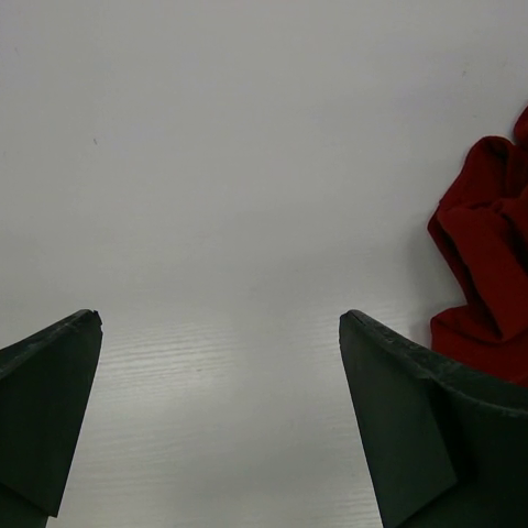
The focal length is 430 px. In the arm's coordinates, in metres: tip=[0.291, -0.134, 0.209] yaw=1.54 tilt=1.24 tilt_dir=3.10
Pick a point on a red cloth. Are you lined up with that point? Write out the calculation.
Red cloth: at (506, 226)
Spot straight below the gripper: (224, 378)
Offset right in the picture ≈ 0.224 m
Offset up in the picture ≈ 0.113 m
Picture right, in the arm's axes = (cos(yaw), sin(yaw)) = (cos(1.54), sin(1.54)) = (0.031, 1.000)
Picture up, in the arm's axes = (-sin(yaw), cos(yaw)) = (-1.000, 0.031)
Move = offset right × picture right + offset up × picture up = 0.224 × (0.031, 1.000) + 0.113 × (-1.000, 0.031) = (-0.106, 0.228) m
Goal = tip + move = (0.291, -0.134) + (-0.106, 0.228) = (0.185, 0.094) m
Length of the move = √((-0.106)² + 0.228²) = 0.251 m
Lined up (within 0.02 m)? 0.251 ≥ 0.02, so no
